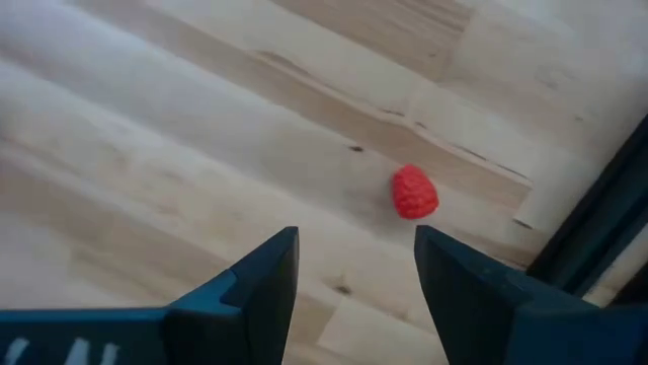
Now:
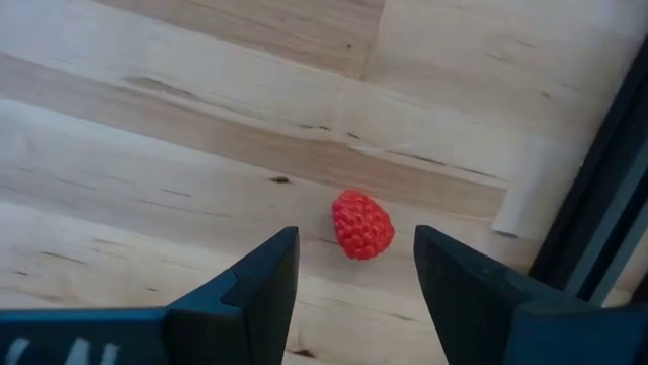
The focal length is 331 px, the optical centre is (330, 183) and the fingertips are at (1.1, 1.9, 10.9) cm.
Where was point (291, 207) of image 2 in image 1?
[361, 171]
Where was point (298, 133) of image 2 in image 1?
[378, 115]
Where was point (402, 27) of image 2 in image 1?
[476, 48]
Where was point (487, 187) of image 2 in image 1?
[517, 183]
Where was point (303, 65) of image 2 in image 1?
[394, 63]
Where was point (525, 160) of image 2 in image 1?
[551, 168]
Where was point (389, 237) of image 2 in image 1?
[434, 206]
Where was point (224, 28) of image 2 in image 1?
[342, 26]
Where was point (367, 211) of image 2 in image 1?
[421, 183]
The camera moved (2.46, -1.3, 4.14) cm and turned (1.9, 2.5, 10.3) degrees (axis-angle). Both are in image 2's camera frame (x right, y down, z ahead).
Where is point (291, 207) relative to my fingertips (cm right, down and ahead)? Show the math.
Match in image 1: (361, 171)
Lens distortion: small
Corrected for the turn = (361, 171) rotated by (-1.9, -2.5, -10.3) degrees = (345, 178)
Parallax in x = 345 − 291 = 54 px
Pixels from centre = 345 − 330 = 15 px
Depth = (focal length × move right − pixels from centre × move ahead) / parallax = (331 × 2.46 − 15 × 4.14) / 54 = (814.26 − 62.1) / 54 = 752.16 / 54 = 13.9 cm
Right of the camera = (x − centre x) × depth / focal length = (291 − 330) × 13.9 / 331 = -1.6 cm
Down from the camera = (y − centre y) × depth / focal length = (207 − 183) × 13.9 / 331 = 1.0 cm
Offset = (right, down, depth) − fingertips = (-1.6, 1.0, 13.9) − (1.1, 1.9, 10.9) = (-2.7, -0.9, 3.0) cm
Between the fingers? no
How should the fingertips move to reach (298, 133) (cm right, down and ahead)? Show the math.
Match in image 1: (378, 115)
Lens distortion: small
Corrected for the turn = (378, 115) rotated by (-1.9, -2.5, -10.3) degrees = (351, 120)
Parallax in x = 351 − 298 = 53 px
Pixels from centre = 351 − 330 = 21 px
Depth = (focal length × move right − pixels from centre × move ahead) / parallax = (331 × 2.46 − 21 × 4.14) / 53 = (814.26 − 86.94) / 53 = 727.32 / 53 = 13.7 cm
Right of the camera = (x − centre x) × depth / focal length = (298 − 330) × 13.7 / 331 = -1.3 cm
Down from the camera = (y − centre y) × depth / focal length = (133 − 183) × 13.7 / 331 = -2.1 cm
Offset = (right, down, depth) − fingertips = (-1.3, -2.1, 13.7) − (1.1, 1.9, 10.9) = (-2.4, -4.0, 2.8) cm
Between the fingers? no
